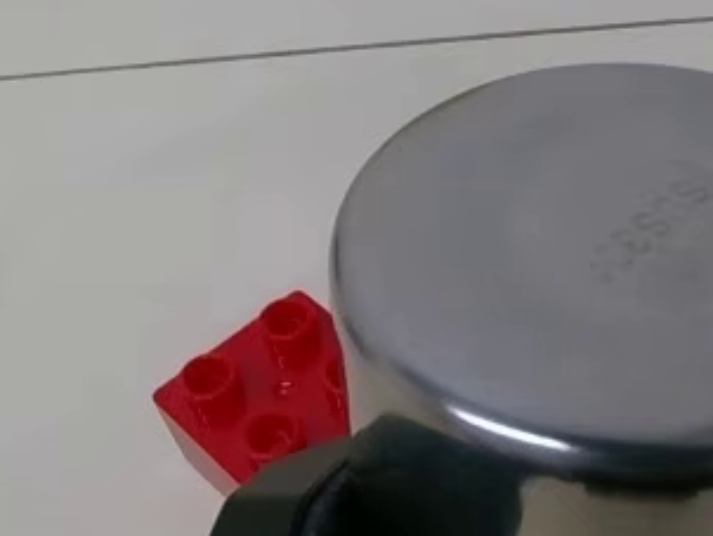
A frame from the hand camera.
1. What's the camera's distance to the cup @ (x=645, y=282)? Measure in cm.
It's 7.3 centimetres away.
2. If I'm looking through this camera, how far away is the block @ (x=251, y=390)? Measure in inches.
Roughly 6.3 inches from the viewpoint.
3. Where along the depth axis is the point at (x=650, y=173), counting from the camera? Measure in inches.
Roughly 3.3 inches.
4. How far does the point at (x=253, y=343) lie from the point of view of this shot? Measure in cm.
That's 16.6 centimetres.
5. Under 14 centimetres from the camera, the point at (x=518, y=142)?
Yes.
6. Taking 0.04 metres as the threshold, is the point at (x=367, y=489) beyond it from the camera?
Yes.
